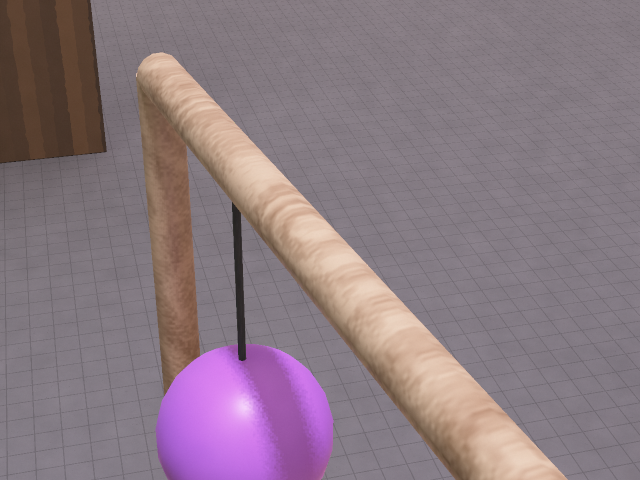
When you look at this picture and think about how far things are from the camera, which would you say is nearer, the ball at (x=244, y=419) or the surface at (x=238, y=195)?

It looks like the surface at (x=238, y=195) is nearer.

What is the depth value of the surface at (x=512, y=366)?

It's roughly 1961 mm from the lens.

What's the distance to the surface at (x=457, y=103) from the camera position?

It's 3023 mm away.

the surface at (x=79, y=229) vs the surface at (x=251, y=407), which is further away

It's the surface at (x=79, y=229).

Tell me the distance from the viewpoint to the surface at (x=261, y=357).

Approximately 325 mm.

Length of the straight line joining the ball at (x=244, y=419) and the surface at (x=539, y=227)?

roughly 2168 mm

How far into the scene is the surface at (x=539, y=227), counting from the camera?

It's 2410 mm away.

